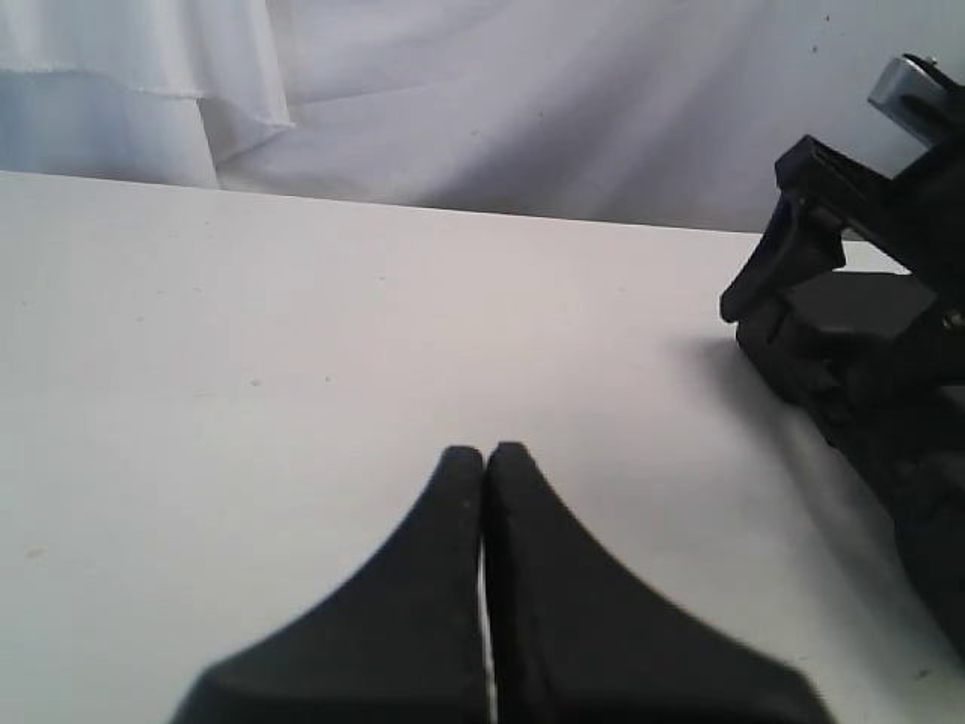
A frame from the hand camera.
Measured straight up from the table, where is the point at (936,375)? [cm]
8.2
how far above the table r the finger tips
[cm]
18.8
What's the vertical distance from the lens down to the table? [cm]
27.8
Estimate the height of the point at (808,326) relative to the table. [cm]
5.7
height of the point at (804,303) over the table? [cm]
5.8
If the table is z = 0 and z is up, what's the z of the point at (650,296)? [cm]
0.0
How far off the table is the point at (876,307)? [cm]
5.7
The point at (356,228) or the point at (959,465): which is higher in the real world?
point at (959,465)
